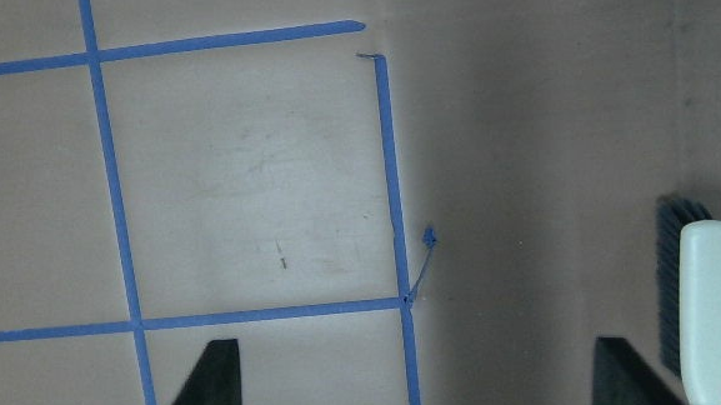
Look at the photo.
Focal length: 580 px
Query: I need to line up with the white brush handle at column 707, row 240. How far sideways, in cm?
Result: right by 23.1
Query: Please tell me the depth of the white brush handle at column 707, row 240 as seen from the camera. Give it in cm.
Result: 42.9
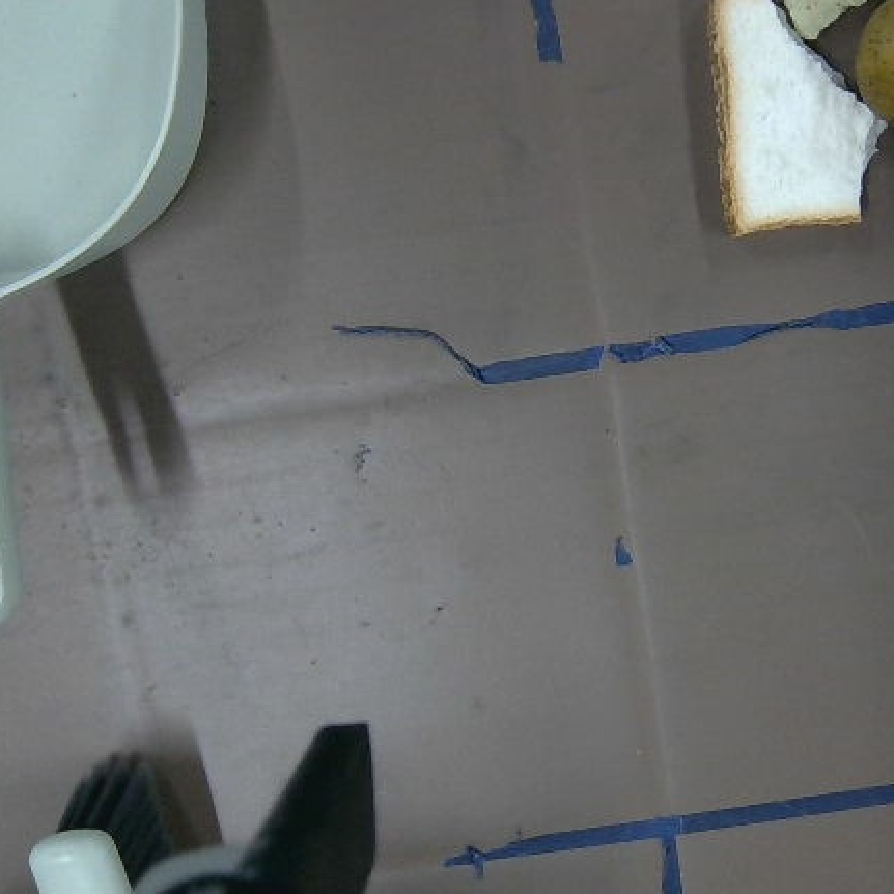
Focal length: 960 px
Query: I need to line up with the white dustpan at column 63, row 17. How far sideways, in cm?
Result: left by 24.8
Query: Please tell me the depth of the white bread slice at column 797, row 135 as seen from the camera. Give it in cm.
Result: 42.3
